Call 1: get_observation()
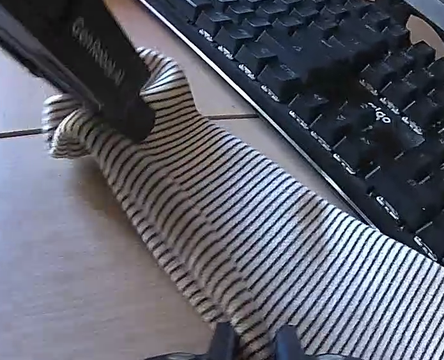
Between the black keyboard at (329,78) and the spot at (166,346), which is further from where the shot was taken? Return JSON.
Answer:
{"estimate": "black keyboard at (329,78)"}
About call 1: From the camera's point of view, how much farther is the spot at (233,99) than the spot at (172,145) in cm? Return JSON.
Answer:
{"estimate_cm": 7.1}
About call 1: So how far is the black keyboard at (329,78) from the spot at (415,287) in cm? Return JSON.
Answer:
{"estimate_cm": 13.0}
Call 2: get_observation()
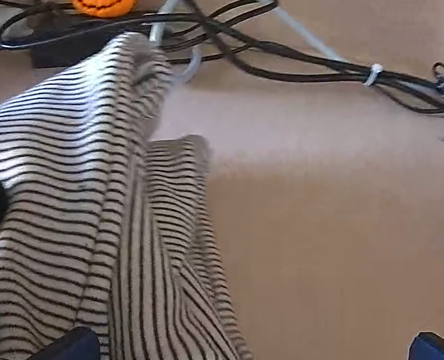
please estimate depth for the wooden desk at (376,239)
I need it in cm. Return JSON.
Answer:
{"estimate_cm": 25.4}
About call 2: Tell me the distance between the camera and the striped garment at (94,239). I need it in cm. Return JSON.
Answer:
{"estimate_cm": 15.3}
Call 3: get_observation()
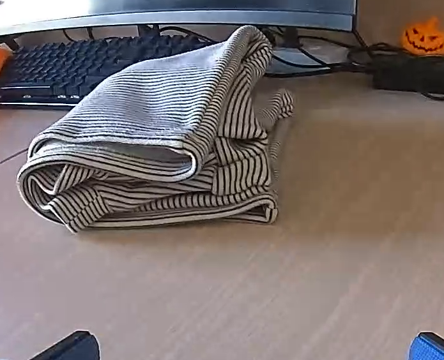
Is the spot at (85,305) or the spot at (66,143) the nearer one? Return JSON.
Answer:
{"estimate": "spot at (85,305)"}
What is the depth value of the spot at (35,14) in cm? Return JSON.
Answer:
{"estimate_cm": 69.7}
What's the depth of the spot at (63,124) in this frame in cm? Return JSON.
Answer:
{"estimate_cm": 31.9}
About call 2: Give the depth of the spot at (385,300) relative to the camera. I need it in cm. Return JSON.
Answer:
{"estimate_cm": 22.2}
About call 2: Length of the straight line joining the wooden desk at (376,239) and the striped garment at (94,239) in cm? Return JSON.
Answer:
{"estimate_cm": 16.3}
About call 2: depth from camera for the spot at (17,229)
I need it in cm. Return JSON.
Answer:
{"estimate_cm": 15.0}
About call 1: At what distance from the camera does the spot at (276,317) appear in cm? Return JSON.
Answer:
{"estimate_cm": 14.8}
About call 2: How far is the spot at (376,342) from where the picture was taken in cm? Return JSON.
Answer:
{"estimate_cm": 20.3}
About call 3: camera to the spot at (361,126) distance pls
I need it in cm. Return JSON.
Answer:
{"estimate_cm": 43.6}
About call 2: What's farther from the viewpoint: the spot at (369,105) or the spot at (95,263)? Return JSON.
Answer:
{"estimate": "spot at (369,105)"}
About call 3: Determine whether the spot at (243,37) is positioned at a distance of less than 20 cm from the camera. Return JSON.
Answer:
{"estimate": false}
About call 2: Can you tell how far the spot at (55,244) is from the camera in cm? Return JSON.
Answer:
{"estimate_cm": 15.1}
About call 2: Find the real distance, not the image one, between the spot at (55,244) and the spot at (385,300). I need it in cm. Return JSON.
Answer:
{"estimate_cm": 15.9}
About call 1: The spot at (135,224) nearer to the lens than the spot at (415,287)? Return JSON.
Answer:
{"estimate": false}
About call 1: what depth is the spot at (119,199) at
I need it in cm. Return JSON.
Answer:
{"estimate_cm": 18.7}
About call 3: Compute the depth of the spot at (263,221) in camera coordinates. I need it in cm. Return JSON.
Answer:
{"estimate_cm": 30.6}
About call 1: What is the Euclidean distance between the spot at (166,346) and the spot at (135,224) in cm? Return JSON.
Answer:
{"estimate_cm": 5.2}
